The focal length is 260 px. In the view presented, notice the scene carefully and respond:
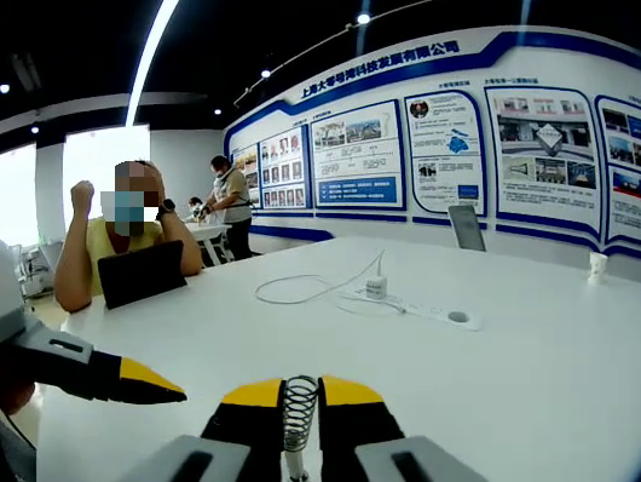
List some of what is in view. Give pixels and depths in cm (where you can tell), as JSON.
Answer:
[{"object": "spring", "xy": [299, 413]}, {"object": "standing pin", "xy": [296, 469], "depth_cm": 12.2}]

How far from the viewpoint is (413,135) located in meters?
2.042

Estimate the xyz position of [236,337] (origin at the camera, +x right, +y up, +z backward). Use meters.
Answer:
(-0.126, -0.145, -0.350)

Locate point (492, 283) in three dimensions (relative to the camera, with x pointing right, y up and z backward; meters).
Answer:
(0.425, -0.096, -0.514)

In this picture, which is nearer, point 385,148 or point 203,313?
point 203,313

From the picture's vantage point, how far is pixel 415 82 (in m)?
1.881

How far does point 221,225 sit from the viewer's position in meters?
2.265

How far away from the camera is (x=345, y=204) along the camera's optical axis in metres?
2.767

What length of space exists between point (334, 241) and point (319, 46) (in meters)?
2.686

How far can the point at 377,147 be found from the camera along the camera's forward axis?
7.648 feet

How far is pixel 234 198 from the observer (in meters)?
2.419

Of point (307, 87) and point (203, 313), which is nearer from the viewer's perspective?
point (203, 313)

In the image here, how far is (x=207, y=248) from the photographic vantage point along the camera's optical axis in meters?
2.074

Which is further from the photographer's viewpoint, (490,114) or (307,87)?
(307,87)

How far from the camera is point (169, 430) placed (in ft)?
0.518

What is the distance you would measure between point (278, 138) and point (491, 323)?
3.525m

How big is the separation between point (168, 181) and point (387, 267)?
4.494m

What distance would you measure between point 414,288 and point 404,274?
0.109 metres
